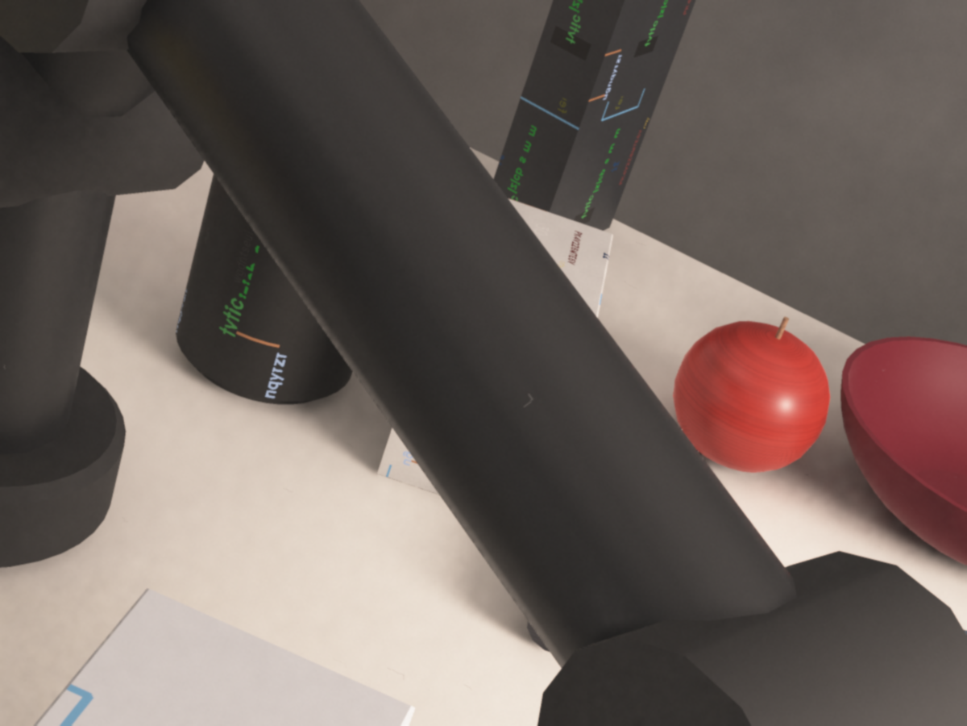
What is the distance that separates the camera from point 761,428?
734mm

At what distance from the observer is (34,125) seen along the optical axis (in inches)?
19.31

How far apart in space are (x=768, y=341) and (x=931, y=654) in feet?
1.160

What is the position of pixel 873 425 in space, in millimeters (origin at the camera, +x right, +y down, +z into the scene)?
(185, 30, 811)

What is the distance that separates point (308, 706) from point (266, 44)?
0.575 feet

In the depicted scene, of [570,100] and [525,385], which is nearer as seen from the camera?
[525,385]

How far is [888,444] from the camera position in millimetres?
814

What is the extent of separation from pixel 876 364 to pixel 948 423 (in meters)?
0.054

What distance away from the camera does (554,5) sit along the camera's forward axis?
2.708ft

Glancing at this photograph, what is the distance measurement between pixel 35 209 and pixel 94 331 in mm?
196

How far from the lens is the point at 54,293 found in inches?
21.37

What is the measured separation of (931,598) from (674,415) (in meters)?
0.385

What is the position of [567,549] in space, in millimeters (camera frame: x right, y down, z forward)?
(20, 43, 396)

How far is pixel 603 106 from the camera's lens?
2.789 ft

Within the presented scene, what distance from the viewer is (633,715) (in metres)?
0.381

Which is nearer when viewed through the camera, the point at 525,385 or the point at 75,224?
the point at 525,385

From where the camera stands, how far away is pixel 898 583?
1.363ft

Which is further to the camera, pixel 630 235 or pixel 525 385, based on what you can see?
pixel 630 235

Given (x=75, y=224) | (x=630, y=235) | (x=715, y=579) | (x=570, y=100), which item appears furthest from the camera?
(x=630, y=235)

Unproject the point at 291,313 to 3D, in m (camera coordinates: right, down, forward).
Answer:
(-0.076, -0.020, 0.676)

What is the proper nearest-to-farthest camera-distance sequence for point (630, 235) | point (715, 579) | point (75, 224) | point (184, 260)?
point (715, 579) → point (75, 224) → point (184, 260) → point (630, 235)

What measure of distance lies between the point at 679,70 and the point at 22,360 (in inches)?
25.12

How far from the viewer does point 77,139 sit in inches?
19.77
